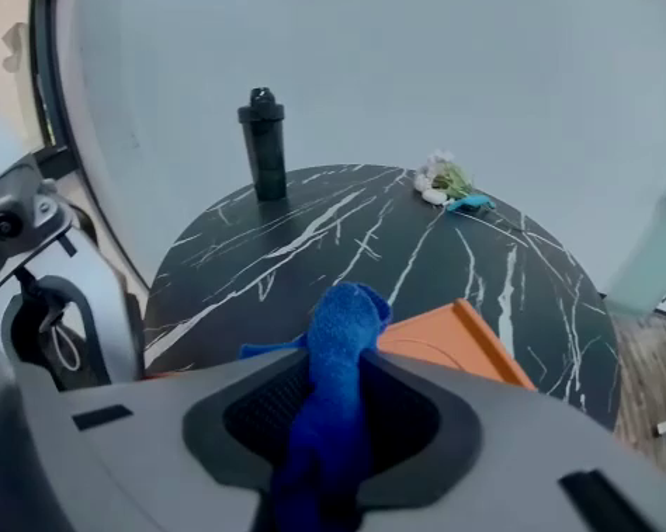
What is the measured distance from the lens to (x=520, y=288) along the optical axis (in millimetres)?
255

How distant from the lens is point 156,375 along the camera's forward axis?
16.3 centimetres

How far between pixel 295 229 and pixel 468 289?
0.280m

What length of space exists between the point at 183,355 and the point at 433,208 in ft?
1.614

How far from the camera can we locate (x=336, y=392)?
0.311ft

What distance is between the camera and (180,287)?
0.821 ft

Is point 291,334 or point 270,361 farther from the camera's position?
point 291,334

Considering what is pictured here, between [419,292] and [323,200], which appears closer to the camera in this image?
[419,292]

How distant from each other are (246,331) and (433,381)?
193 millimetres

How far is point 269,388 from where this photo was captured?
7.3 cm

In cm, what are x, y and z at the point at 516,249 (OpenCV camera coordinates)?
(34.6, -2.6, 32.4)

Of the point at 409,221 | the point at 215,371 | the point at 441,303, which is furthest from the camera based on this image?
the point at 409,221

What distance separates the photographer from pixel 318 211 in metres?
0.398

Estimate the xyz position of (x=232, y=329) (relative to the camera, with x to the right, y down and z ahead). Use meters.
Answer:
(-0.107, 0.069, 0.213)

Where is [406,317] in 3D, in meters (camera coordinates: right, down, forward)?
(0.082, 0.059, 0.228)

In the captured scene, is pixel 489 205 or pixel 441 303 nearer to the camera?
pixel 441 303

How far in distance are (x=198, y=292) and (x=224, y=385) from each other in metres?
0.225

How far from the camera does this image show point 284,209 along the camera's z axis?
15.76 inches

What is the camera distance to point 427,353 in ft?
0.420

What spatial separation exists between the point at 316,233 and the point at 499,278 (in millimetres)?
296

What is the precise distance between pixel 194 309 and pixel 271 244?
0.471 feet

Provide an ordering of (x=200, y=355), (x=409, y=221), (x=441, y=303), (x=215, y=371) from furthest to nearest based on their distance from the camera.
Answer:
(x=409, y=221) → (x=441, y=303) → (x=200, y=355) → (x=215, y=371)

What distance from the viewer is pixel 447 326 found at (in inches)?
5.52
